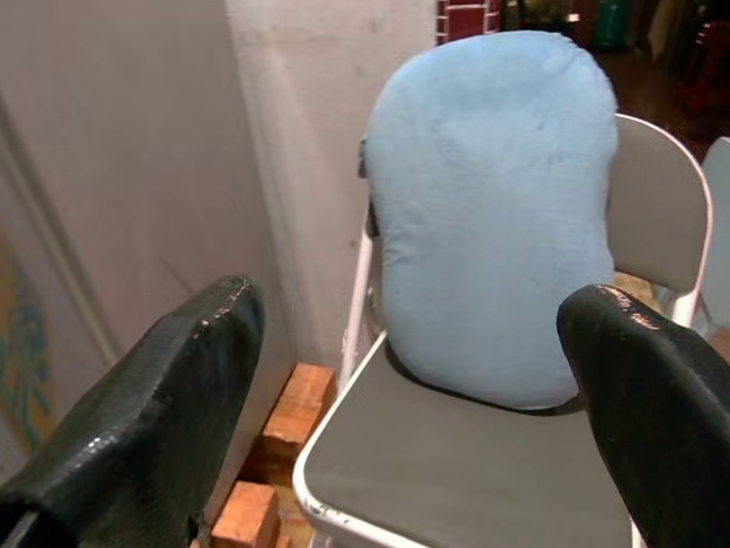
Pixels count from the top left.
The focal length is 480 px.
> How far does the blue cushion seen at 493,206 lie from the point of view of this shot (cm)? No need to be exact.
54 centimeters
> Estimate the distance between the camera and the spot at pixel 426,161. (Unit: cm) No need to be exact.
56 centimeters
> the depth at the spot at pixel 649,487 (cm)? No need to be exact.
7 centimeters
